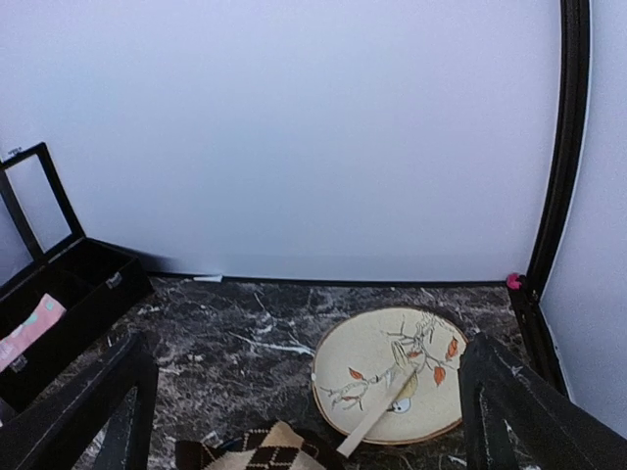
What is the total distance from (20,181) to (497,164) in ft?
3.232

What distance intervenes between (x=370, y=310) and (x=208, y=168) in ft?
1.075

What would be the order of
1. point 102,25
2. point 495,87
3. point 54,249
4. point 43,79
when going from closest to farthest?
point 495,87
point 102,25
point 43,79
point 54,249

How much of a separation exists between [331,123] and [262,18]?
17.3 centimetres

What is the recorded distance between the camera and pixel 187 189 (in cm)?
54.1

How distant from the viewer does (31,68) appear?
462 mm

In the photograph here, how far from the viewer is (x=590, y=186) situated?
32.8 centimetres

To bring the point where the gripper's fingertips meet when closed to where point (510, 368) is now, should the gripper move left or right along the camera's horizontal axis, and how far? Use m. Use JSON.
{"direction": "right", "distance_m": 0.042}

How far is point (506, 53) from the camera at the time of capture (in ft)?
1.083

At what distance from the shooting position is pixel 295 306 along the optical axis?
1.688 ft

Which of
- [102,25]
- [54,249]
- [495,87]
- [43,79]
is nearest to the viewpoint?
[495,87]

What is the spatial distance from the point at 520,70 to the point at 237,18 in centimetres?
37.9

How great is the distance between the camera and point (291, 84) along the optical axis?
417 millimetres

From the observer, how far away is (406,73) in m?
0.379

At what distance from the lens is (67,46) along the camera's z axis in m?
0.431

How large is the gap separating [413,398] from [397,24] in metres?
0.445

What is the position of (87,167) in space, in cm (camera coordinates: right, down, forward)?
(-43.1, -13.5, 56.4)

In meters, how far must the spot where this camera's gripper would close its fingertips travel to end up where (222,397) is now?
0.366

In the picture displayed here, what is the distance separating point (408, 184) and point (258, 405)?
357 mm

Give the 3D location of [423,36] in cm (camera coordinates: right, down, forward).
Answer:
(14.7, -24.6, 34.8)

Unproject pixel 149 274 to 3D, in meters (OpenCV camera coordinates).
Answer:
(-0.328, 0.083, 0.657)

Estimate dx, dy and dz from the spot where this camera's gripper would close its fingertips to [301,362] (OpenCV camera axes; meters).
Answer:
(-0.005, 0.137, 0.340)

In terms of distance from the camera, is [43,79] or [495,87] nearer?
[495,87]

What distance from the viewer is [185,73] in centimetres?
43.4

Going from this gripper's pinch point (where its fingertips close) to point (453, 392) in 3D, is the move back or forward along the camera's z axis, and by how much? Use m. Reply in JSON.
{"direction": "forward", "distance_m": 0.246}

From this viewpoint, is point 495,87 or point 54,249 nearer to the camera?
point 495,87
